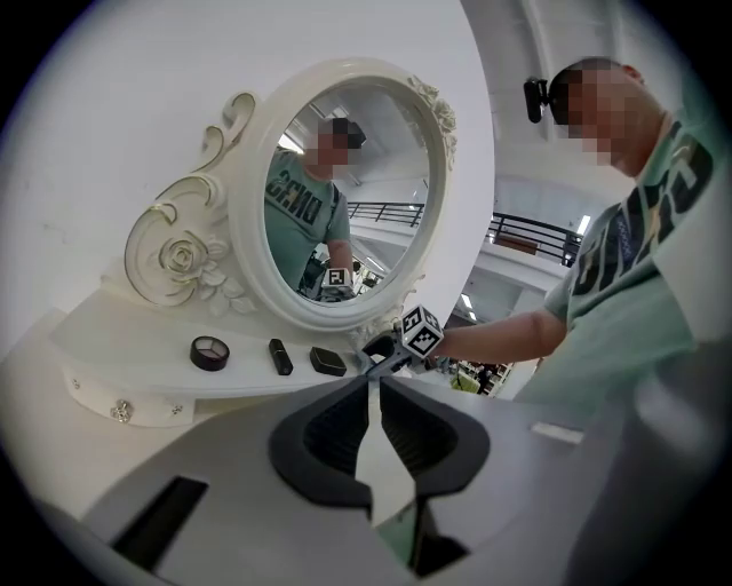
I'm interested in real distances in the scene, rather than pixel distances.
(1) Q: distance between point (313, 393) and point (403, 437)? Round it. Spell it out.
Solution: Two inches
(2) Can you tell how far point (313, 393) is from the camera? Round it. Spell it out.
Solution: Three inches
(3) Tell me how far into the scene point (230, 309) sits, measured from the camera. Round it. Spell it out.
Solution: Nine inches
(4) i need the depth for point (430, 343)
Round it. Spell it out.
Solution: Thirteen inches
(5) Point (443, 343) is how far from the camera? Round it. Spell it out.
Solution: Fourteen inches
